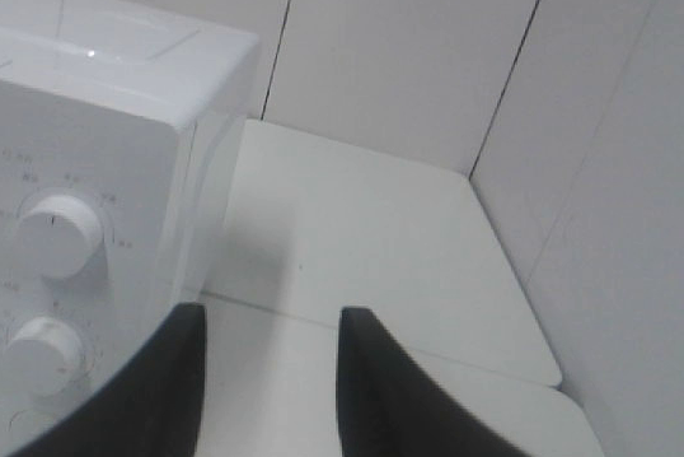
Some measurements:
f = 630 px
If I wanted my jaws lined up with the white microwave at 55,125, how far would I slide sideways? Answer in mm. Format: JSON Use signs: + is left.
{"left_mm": 96}
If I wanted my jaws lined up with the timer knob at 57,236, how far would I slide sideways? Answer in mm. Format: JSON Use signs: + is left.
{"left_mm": 99}
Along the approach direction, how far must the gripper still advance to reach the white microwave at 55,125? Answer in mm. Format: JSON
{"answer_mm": 177}
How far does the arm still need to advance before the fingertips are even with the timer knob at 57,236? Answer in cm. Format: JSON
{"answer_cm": 17.0}
